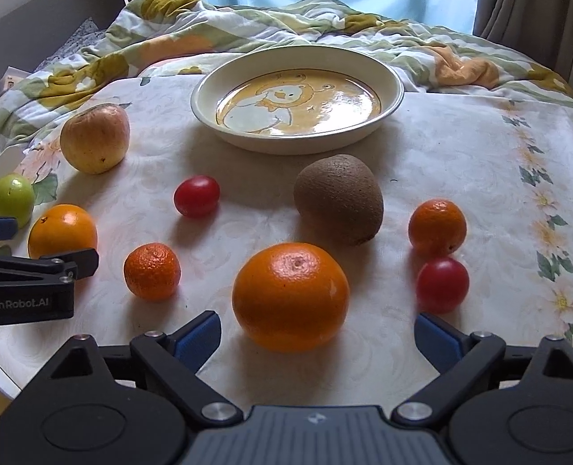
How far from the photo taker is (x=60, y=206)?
20.2 cm

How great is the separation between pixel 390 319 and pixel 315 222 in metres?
0.073

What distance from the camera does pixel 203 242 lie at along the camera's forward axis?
22.3 cm

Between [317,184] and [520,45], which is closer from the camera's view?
[317,184]

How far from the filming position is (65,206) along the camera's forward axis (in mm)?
204

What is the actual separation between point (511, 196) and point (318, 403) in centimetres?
21.5

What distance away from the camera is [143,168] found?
0.281 m

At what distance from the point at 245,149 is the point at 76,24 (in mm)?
1510

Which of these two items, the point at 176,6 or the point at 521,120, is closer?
the point at 521,120

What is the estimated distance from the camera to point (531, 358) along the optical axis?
6.8 cm

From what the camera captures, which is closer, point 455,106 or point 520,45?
point 455,106

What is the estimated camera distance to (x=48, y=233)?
0.183m

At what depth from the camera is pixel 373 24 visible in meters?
0.958

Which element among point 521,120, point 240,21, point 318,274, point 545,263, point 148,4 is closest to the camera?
point 318,274

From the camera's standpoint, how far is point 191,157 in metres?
0.281

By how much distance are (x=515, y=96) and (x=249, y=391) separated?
34.55 inches

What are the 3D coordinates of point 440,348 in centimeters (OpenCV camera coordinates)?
(5.1, 3.9, 9.8)

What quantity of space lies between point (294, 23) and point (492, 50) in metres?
0.688

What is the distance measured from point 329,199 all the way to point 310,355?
89 millimetres

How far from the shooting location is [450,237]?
0.178m

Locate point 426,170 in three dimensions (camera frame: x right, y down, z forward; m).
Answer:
(0.112, -0.051, 0.248)

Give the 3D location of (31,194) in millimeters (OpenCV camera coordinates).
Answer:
(-252, -38, 255)

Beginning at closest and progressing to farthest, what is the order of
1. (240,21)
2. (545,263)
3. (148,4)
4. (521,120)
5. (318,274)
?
(318,274), (545,263), (521,120), (240,21), (148,4)
